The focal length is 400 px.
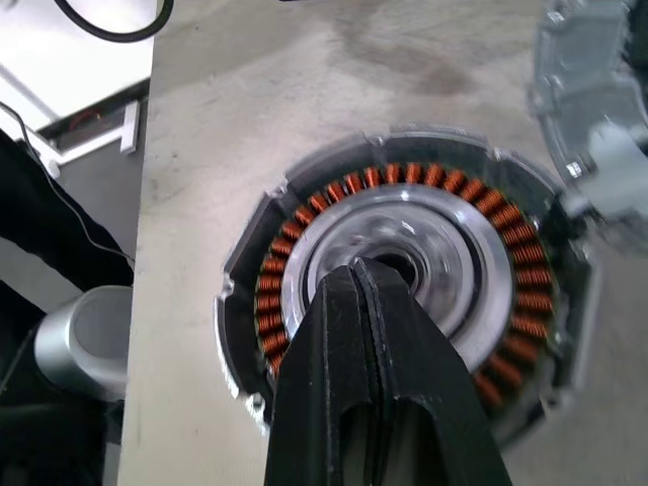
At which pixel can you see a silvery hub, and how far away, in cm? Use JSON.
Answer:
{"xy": [406, 254], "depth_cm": 10.5}

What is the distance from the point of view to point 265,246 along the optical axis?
121mm

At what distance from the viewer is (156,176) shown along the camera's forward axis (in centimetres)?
20.7

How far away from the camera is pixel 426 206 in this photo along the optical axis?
0.109m

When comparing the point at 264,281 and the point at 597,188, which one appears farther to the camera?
the point at 264,281

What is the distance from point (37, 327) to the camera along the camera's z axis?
0.312 metres

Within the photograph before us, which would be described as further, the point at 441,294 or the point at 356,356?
the point at 441,294

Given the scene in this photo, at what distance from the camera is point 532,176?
0.105 meters

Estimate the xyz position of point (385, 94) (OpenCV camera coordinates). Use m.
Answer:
(0.029, -0.067, 0.178)

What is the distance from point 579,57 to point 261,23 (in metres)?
0.204

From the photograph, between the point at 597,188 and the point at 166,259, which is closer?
the point at 597,188

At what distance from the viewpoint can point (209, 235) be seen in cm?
17.3

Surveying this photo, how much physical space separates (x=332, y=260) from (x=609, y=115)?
7.0 cm

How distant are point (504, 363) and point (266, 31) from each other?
0.223 m

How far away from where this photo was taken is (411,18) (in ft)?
0.648

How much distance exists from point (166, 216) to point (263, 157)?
53 mm

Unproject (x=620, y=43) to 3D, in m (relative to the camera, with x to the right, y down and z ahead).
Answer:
(0.061, -0.041, 0.081)

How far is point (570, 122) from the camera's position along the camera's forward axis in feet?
0.289
